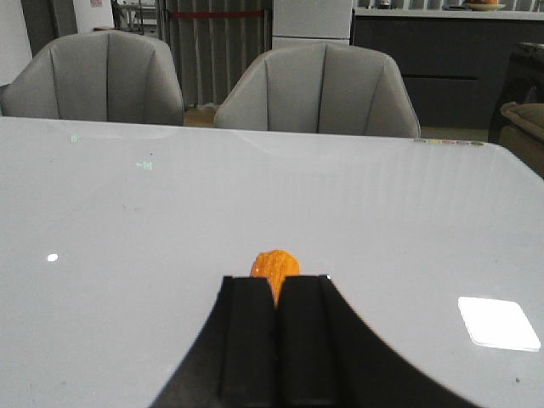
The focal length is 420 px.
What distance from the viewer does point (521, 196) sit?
2.066 ft

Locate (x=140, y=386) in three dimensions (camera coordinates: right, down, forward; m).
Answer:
(-0.095, 0.141, 0.311)

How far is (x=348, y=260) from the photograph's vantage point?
464 mm

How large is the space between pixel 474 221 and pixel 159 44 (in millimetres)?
979

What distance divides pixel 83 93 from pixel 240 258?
0.967 meters

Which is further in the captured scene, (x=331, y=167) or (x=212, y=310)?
(x=331, y=167)

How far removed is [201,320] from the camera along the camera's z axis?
37.5 centimetres

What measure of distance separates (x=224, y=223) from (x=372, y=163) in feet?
1.091

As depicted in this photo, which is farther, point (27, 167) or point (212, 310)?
point (27, 167)

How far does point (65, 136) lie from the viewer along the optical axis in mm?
855

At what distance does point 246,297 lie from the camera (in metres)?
0.106

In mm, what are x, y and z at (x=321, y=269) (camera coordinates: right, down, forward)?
(56, 81, 448)

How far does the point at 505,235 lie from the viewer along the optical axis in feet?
1.712

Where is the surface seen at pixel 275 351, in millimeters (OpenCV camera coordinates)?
(1, 33, 89)

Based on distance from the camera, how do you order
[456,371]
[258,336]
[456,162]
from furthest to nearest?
1. [456,162]
2. [456,371]
3. [258,336]

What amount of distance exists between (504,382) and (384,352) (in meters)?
0.302

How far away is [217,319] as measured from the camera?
0.097 m

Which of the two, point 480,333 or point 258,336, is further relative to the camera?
point 480,333

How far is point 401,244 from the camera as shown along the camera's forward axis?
498mm

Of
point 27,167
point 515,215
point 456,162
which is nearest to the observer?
point 515,215

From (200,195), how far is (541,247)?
0.443 meters

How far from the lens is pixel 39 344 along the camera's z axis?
34.5 cm

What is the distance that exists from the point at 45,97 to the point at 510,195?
1150 millimetres
